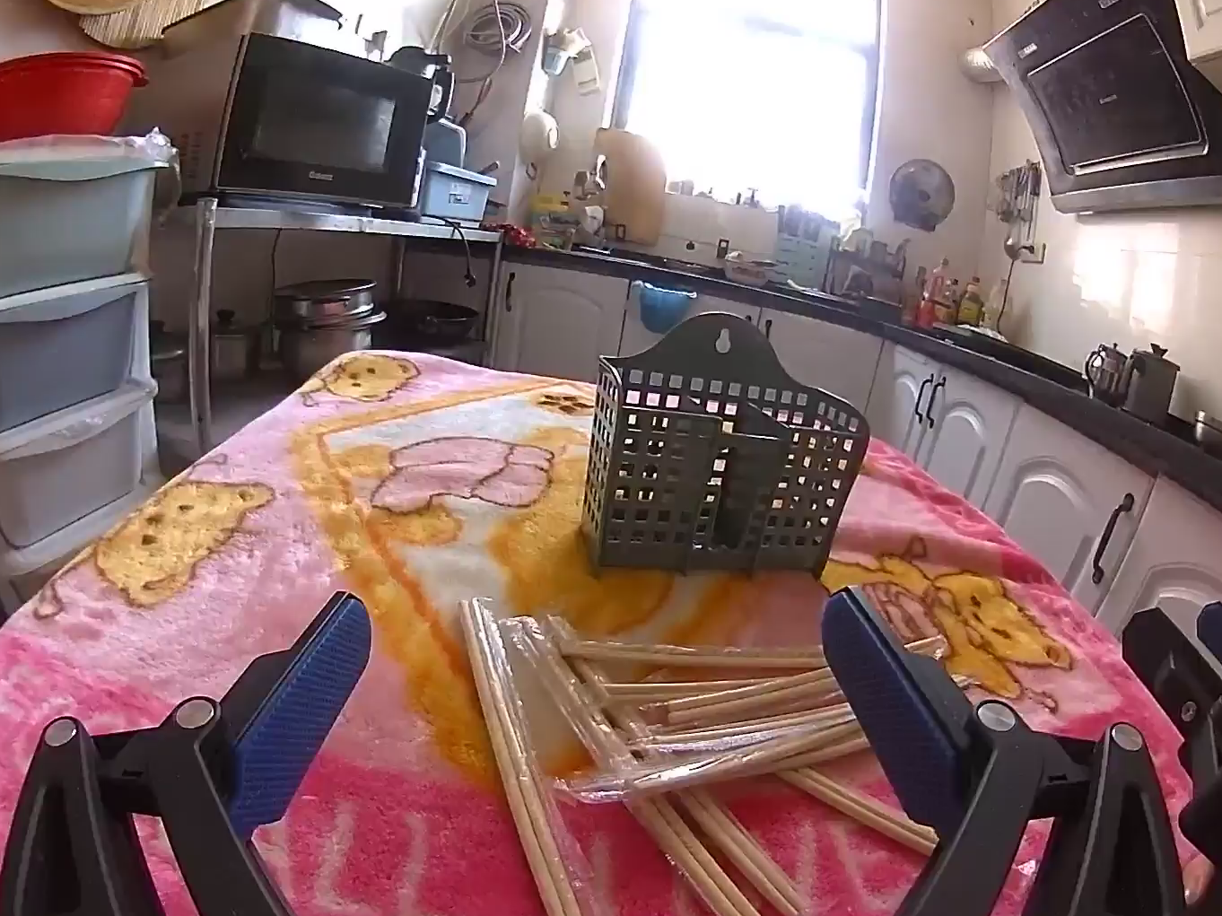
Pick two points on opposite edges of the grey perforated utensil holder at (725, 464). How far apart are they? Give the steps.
True size ≈ 17.4 cm
Edges: (720, 569), (734, 316)
Size in the image = sqrt((734 - 720)^2 + (569 - 316)^2) = 253 px
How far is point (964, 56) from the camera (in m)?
1.48
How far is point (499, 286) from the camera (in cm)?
172.4
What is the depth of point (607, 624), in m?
0.29
